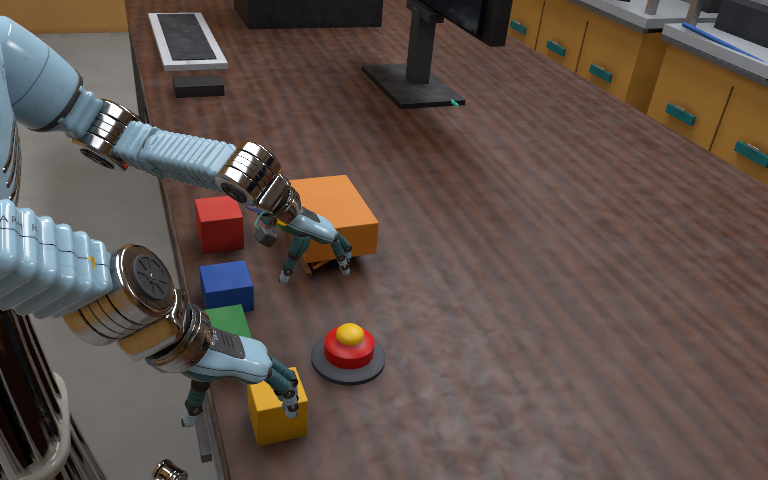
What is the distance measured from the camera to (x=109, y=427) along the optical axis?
1889 mm

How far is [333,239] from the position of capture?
1005 millimetres

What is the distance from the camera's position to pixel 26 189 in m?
2.944

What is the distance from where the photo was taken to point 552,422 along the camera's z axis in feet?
3.327

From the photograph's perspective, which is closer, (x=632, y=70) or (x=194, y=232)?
(x=194, y=232)

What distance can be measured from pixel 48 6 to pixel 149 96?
3.399 metres

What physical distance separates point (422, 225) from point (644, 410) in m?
0.606

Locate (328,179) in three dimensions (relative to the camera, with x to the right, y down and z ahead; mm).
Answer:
(-114, -124, 1390)

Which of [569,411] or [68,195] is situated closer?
[569,411]

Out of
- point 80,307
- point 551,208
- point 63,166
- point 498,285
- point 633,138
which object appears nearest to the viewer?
point 80,307

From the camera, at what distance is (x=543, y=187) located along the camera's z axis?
167.3 centimetres

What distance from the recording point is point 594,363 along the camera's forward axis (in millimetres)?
1134

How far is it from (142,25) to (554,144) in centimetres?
162.2

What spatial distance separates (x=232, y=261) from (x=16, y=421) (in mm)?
475

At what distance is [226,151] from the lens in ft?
3.082

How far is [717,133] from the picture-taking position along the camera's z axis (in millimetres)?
3090

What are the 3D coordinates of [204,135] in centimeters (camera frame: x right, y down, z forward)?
(-46.9, -27.3, 176.8)

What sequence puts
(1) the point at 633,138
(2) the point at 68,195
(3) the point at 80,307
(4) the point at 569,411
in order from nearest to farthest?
(3) the point at 80,307, (4) the point at 569,411, (1) the point at 633,138, (2) the point at 68,195

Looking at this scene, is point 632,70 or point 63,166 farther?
point 632,70

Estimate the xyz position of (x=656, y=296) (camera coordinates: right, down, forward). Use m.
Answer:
(0.530, 0.110, 1.315)

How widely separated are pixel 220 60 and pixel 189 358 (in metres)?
1.804

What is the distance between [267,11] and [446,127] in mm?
1065

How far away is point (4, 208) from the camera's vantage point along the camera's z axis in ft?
1.501
